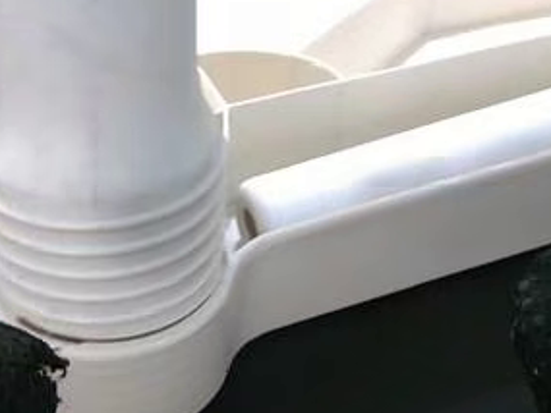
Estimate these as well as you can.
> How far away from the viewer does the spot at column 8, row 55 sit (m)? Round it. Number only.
0.12
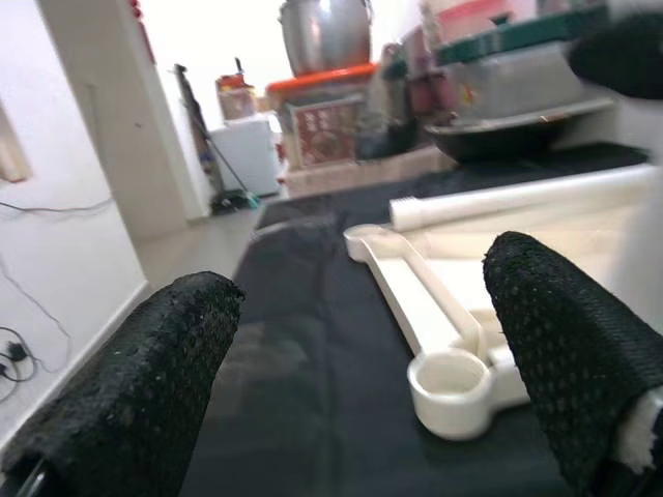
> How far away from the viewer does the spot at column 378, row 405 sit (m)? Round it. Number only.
0.35
